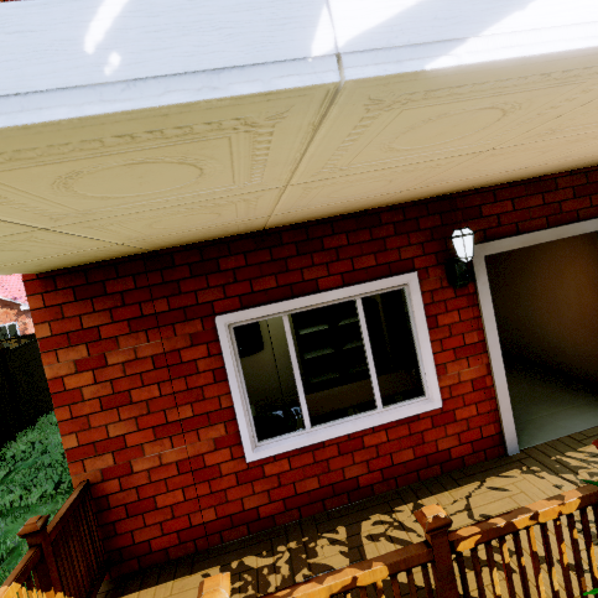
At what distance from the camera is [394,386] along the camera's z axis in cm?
459

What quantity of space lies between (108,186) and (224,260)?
8.23 feet

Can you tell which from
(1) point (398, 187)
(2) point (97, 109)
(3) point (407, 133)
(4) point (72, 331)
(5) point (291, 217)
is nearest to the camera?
(2) point (97, 109)

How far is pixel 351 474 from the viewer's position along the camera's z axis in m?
4.01

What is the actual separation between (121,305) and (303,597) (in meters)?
2.65

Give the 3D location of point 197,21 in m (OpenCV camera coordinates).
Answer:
(-0.18, -0.50, 0.69)

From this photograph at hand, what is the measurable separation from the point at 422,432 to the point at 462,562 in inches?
80.5

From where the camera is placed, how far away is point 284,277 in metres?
3.76

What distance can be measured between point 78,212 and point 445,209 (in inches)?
135

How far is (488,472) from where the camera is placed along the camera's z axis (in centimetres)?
402

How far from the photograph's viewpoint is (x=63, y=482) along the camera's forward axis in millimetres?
7821

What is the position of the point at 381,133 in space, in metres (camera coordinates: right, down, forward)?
(0.25, -0.51, 1.17)

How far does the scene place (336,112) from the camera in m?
0.91

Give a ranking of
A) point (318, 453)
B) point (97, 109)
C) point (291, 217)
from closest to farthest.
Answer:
point (97, 109) < point (291, 217) < point (318, 453)

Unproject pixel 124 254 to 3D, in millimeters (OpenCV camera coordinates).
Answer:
(-1470, -385, 3368)

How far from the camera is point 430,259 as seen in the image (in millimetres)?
3952

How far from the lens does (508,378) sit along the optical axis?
611 cm

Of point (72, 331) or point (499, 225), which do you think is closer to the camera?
point (72, 331)

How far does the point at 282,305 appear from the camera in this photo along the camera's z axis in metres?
3.75

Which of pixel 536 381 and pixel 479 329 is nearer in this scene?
pixel 479 329

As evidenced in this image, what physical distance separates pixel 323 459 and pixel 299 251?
2037 mm

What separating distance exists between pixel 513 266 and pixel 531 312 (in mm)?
762

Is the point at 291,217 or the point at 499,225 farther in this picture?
the point at 499,225
